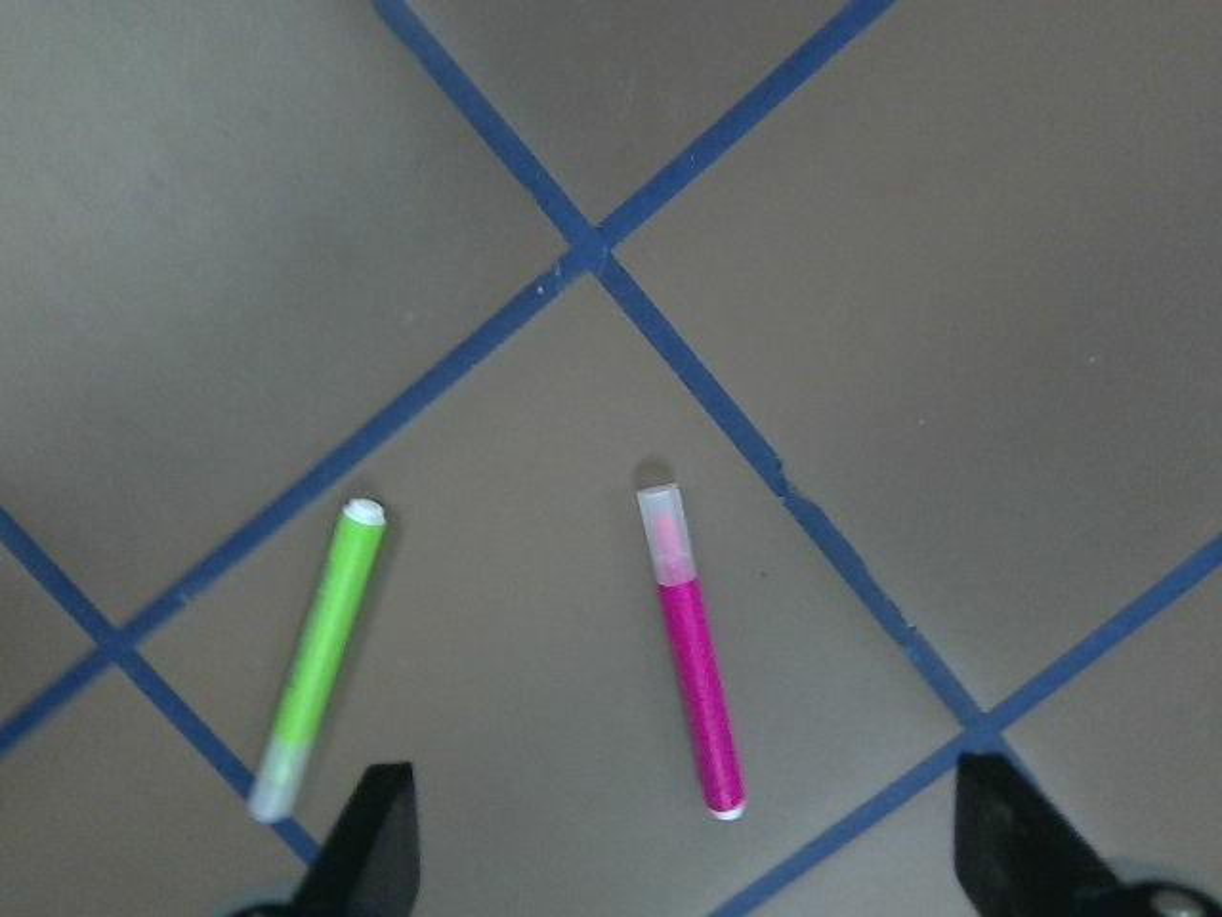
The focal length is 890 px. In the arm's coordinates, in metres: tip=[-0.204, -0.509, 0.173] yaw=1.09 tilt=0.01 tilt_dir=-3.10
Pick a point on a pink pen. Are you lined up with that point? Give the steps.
Pink pen: pixel (663, 520)
Going straight down, the gripper lands at: (650, 569)
Offset right in the picture ≈ 0.005 m
Offset up in the picture ≈ 0.019 m
Picture right, in the arm's axes = (cos(yaw), sin(yaw)) = (cos(1.09), sin(1.09)) = (0.462, 0.887)
Picture up, in the arm's axes = (-sin(yaw), cos(yaw)) = (-0.887, 0.462)
Move = offset right × picture right + offset up × picture up = 0.005 × (0.462, 0.887) + 0.019 × (-0.887, 0.462) = (-0.015, 0.013) m
Target = tip + move = (-0.204, -0.509) + (-0.015, 0.013) = (-0.219, -0.496) m
Length of the move = √((-0.015)² + 0.013²) = 0.01985 m
Lined up (within 0.02 m)? 0.01985 < 0.02, so yes
